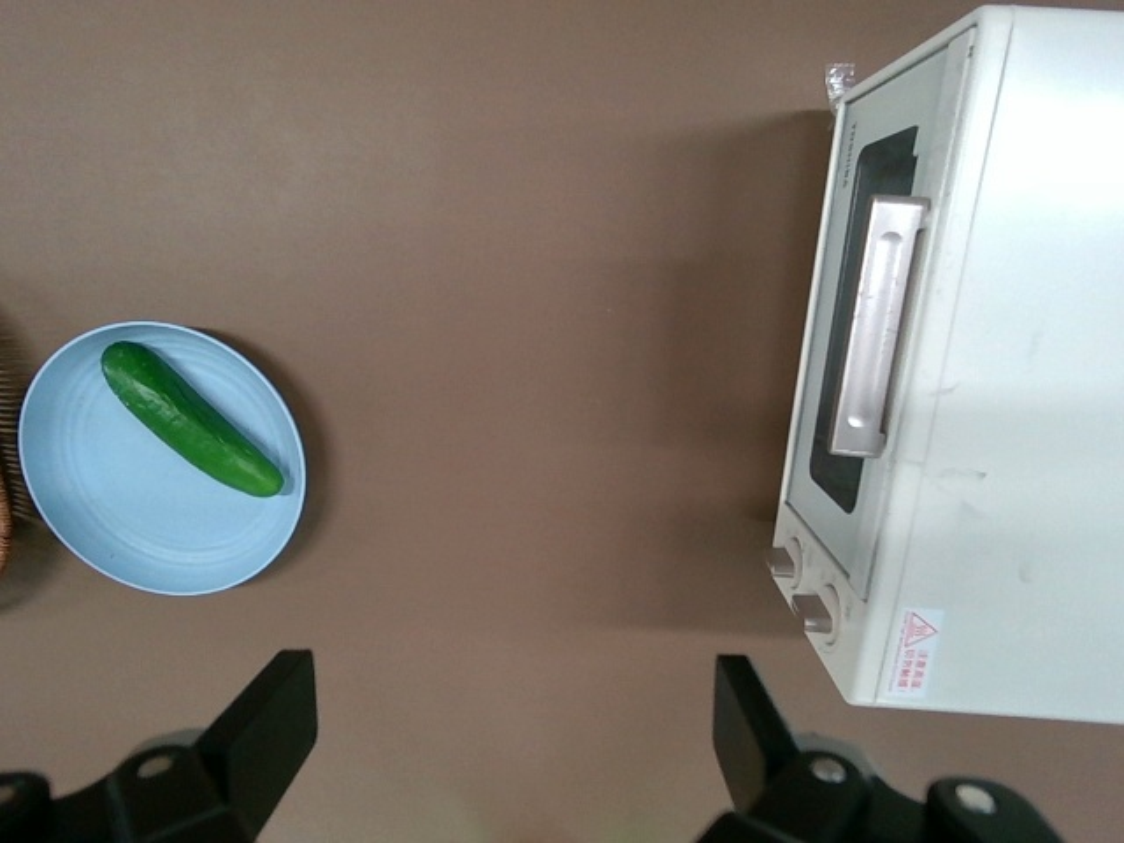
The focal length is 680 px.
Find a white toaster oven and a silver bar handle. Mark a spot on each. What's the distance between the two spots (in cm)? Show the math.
White toaster oven: at (945, 557), depth ≈ 35.1 cm
Silver bar handle: at (896, 215), depth ≈ 32.9 cm
Offset in the image plane ≈ 17.6 cm
Depth offset = 35.1 - 32.9 = 2.2 cm
Total distance = √(offset in the image plane² + depth offset²) = √(17.6² + 2.2²) = 17.7 cm
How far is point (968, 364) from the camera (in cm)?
32.6
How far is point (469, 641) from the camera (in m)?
0.595
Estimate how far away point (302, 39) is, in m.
0.487
